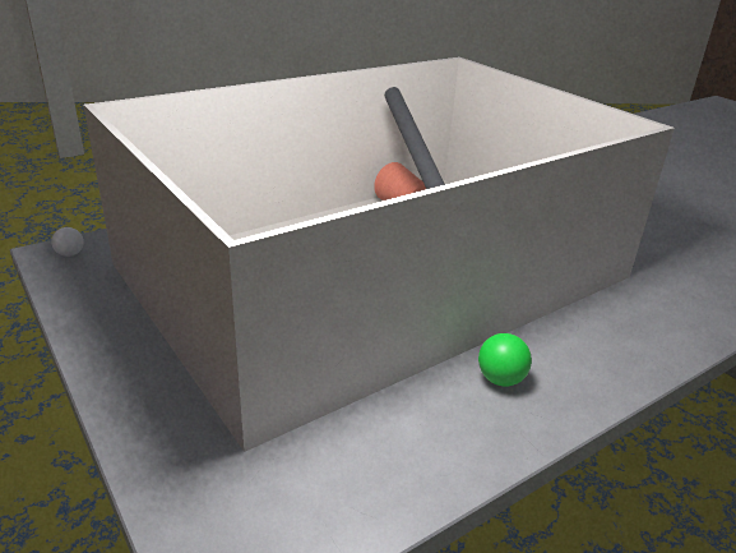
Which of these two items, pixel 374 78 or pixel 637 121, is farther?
pixel 374 78

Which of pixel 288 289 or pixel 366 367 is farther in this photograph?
pixel 366 367

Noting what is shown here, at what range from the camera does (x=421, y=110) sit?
3.490 ft

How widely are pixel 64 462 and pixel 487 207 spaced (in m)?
1.327

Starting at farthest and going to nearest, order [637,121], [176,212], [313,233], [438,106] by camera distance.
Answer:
[438,106] → [637,121] → [176,212] → [313,233]

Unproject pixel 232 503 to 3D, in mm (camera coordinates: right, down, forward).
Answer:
(-116, 195, 556)

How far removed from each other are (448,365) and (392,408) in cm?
9.7

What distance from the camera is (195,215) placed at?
0.534 metres

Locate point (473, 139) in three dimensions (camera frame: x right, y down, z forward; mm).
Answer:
(179, -231, 1083)

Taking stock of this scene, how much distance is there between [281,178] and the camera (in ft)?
3.161

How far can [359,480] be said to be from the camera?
58.3 cm

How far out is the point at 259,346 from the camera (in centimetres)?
55.6

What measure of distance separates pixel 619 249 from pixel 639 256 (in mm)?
134

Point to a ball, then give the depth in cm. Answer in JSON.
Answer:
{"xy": [66, 242], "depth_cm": 86.6}

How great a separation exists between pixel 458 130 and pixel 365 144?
184mm

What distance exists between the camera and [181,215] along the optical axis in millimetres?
565

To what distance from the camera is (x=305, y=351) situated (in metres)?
0.592

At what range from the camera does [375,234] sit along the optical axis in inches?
22.67

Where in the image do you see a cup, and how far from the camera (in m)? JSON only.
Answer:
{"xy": [397, 181], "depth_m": 1.021}
